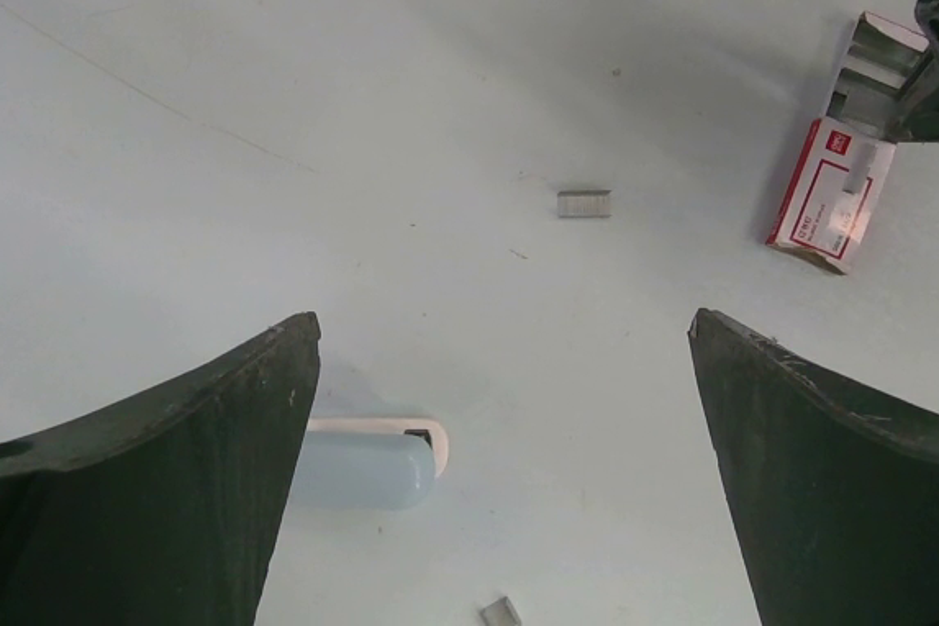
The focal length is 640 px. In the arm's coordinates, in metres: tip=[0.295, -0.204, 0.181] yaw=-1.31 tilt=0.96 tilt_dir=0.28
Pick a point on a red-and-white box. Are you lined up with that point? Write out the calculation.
Red-and-white box: at (841, 171)
Spot straight below the gripper: (520, 299)
Gap right in the picture ≈ 0.157 m
Gap up in the picture ≈ 0.061 m
Picture right, in the arm's axes = (cos(yaw), sin(yaw)) = (cos(-1.31), sin(-1.31)) = (0.258, -0.966)
Picture up, in the arm's axes = (-sin(yaw), cos(yaw)) = (0.966, 0.258)
Move = gap right · picture right + gap up · picture up = 0.157 · (0.258, -0.966) + 0.061 · (0.966, 0.258) = (0.099, -0.136) m
Goal = tip + move = (0.295, -0.204) + (0.099, -0.136) = (0.394, -0.340) m
Distance to move = √(0.099² + (-0.136)²) = 0.168 m
Lined up (within 0.02 m)? 0.168 ≥ 0.02, so no
